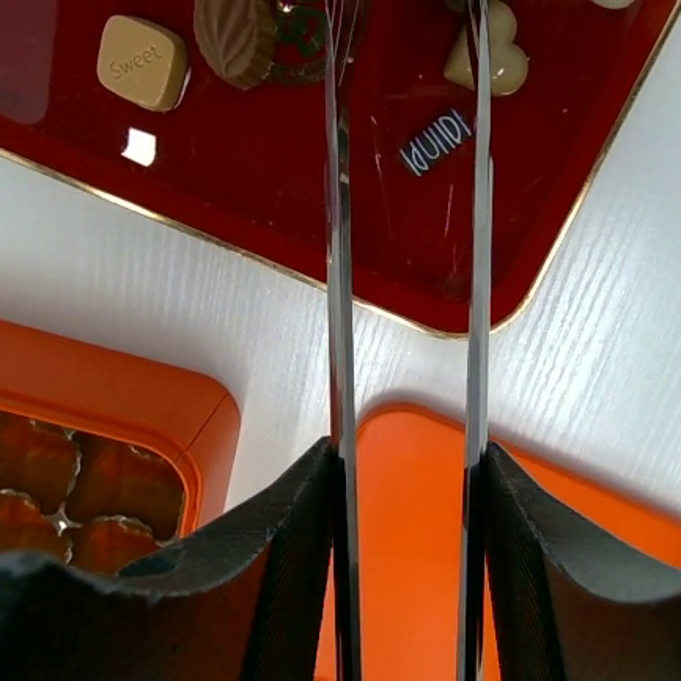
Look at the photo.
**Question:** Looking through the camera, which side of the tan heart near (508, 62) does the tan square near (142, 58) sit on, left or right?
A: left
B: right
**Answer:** A

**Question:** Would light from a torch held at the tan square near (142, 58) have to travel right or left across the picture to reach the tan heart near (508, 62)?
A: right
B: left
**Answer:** A

